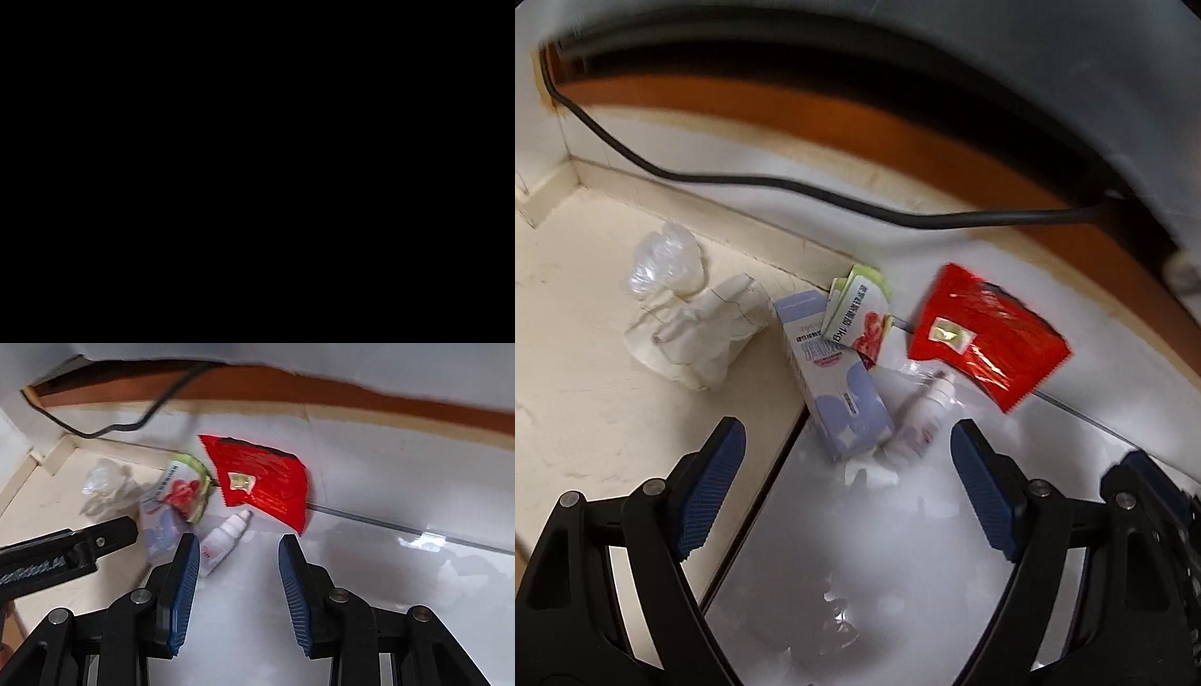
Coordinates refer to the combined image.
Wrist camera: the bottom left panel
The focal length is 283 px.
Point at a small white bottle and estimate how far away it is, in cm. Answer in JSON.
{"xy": [225, 541], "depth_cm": 31.4}
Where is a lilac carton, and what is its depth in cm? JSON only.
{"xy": [158, 530], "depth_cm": 31.0}
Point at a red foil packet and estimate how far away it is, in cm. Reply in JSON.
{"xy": [261, 481], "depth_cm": 30.3}
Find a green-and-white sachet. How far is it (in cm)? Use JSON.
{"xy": [185, 490], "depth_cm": 34.1}
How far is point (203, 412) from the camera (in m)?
0.29
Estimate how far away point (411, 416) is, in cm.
17.1
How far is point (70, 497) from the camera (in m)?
0.49
